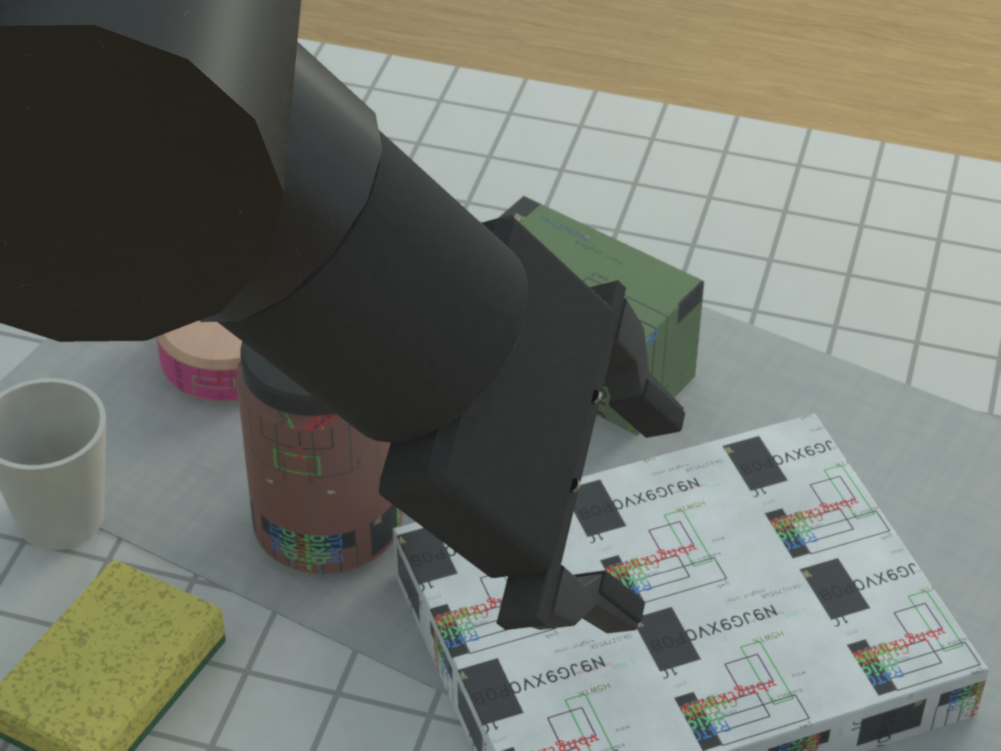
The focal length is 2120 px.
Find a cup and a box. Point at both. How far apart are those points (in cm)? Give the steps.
Cup: pixel (47, 436), depth ≈ 120.8 cm
Box: pixel (726, 617), depth ≈ 111.5 cm
Offset across the image ≈ 38.9 cm
Depth offset = 120.8 - 111.5 = 9.3 cm
Distance = √(offset across the image² + depth offset²) = √(38.9² + 9.3²) = 40.0 cm
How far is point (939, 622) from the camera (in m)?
1.114
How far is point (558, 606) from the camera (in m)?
0.670
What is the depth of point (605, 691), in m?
1.080
